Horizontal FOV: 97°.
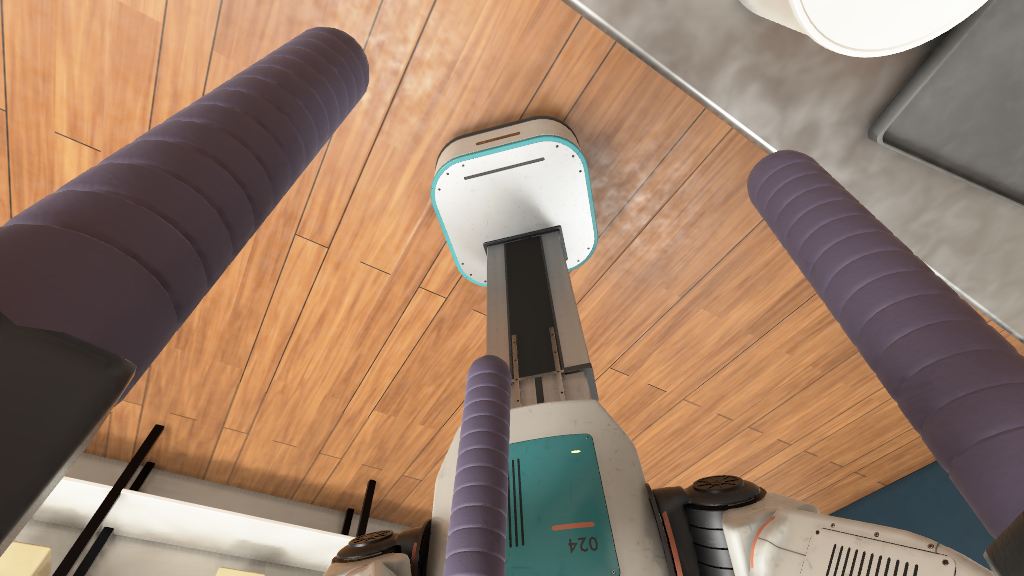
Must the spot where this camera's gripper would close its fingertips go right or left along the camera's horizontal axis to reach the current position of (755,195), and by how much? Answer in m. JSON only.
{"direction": "right", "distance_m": 0.056}

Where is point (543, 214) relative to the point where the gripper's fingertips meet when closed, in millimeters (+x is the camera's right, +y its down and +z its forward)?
(94, -217, 1332)

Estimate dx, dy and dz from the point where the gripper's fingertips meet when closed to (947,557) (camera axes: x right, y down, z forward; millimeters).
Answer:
(307, 214, 190)

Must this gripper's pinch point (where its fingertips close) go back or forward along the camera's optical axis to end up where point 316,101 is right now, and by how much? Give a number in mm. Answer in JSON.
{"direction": "back", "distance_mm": 60}

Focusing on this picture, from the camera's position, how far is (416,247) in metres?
1.833

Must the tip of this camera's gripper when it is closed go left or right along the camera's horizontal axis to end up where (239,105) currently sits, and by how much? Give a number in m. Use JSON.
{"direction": "left", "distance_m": 0.046}

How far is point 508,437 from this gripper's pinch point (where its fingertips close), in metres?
0.072

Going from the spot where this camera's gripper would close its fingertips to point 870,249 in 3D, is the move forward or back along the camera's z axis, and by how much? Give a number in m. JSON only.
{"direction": "back", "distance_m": 0.054}

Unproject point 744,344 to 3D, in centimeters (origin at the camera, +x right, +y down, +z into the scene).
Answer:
(114.2, 27.8, 224.6)

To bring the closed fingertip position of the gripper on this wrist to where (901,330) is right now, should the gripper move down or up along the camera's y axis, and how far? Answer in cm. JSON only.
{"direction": "down", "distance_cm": 2.7}

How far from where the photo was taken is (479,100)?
149.8 centimetres

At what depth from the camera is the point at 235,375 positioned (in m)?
2.241

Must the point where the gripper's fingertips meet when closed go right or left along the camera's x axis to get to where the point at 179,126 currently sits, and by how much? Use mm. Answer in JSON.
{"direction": "left", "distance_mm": 49}

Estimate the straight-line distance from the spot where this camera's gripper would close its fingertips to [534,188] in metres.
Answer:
1.310

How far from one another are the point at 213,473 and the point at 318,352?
132.7 cm

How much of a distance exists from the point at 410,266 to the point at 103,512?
182.5 centimetres

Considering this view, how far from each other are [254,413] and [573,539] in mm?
2383

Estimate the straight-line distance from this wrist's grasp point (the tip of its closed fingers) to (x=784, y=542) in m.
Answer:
0.496

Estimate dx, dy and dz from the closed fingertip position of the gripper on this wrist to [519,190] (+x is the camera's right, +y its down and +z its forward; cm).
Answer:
(1.6, -28.3, 127.8)

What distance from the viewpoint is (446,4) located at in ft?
4.368
